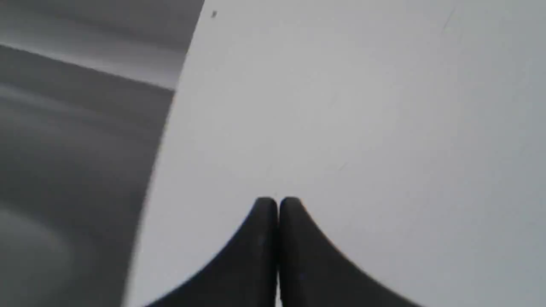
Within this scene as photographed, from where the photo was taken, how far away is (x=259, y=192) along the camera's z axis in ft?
1.119

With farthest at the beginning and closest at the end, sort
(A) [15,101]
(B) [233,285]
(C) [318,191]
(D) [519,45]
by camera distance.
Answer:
(A) [15,101] > (C) [318,191] > (D) [519,45] > (B) [233,285]

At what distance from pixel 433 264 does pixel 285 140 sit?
0.474 ft

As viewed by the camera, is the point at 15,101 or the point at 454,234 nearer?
the point at 454,234

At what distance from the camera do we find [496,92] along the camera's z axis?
0.208 meters

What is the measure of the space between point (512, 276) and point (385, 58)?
145mm

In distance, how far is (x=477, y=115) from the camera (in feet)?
0.702

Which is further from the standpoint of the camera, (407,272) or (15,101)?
(15,101)

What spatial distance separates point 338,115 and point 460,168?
0.301 ft

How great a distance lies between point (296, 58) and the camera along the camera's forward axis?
0.313m

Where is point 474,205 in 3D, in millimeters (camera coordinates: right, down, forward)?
(109, 39, 213)

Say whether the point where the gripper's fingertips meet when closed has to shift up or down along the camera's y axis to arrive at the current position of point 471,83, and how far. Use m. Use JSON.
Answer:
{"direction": "up", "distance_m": 0.058}

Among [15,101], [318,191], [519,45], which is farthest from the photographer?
[15,101]

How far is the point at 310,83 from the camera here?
30.1 cm

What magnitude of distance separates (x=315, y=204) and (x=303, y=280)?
0.228m

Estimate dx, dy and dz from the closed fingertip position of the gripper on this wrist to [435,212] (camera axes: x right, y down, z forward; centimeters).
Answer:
(9.4, 1.7, 10.7)

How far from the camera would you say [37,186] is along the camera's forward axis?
40.63 inches

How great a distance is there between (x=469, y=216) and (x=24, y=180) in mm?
1131

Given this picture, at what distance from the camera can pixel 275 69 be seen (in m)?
0.331

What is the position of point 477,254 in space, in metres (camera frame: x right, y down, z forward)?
(0.110, 0.065, 0.210)

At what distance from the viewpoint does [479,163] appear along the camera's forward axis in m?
0.212

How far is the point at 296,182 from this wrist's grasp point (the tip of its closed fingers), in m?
0.190

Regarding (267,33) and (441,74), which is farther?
(267,33)

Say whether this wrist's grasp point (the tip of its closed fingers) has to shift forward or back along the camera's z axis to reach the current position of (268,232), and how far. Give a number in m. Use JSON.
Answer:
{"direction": "back", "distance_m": 0.030}

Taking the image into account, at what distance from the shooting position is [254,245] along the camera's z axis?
84mm

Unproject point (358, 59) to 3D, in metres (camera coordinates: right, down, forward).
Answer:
(0.058, -0.053, 0.271)

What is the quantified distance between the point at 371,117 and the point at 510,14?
97mm
